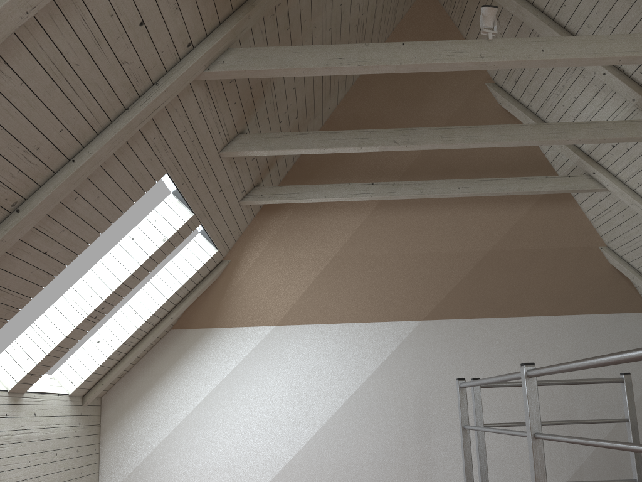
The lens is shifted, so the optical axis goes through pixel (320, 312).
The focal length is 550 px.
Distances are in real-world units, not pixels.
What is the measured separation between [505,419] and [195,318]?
2187 mm

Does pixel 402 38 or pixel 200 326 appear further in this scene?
pixel 200 326

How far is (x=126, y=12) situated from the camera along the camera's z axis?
1.51 meters

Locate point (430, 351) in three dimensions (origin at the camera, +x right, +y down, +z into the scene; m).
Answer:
(0.75, 0.27, 3.76)

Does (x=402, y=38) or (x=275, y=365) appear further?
(x=275, y=365)

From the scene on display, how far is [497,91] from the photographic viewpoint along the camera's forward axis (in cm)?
311

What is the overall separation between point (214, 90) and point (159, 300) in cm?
156

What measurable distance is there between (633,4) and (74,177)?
7.30ft

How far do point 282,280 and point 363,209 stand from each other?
2.31ft

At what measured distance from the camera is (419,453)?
3642 millimetres

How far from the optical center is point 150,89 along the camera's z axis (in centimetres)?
181

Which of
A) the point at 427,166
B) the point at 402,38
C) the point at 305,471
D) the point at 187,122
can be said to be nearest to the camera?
the point at 187,122

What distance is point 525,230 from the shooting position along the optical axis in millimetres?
3515

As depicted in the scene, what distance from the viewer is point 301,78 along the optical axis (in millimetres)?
2576

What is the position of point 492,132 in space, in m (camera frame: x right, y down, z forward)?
(0.78, -0.82, 2.50)

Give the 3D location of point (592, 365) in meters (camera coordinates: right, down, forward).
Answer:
(0.57, 0.11, 1.17)

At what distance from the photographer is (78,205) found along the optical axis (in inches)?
77.8

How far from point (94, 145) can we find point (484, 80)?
227 centimetres

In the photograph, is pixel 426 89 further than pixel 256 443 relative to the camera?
No

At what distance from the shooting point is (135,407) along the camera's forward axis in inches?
146

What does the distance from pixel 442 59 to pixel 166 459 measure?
291 cm

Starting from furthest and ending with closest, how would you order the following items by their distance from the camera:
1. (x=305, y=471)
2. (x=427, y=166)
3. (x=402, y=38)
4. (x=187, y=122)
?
(x=305, y=471), (x=427, y=166), (x=402, y=38), (x=187, y=122)

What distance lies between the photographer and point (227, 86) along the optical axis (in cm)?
216
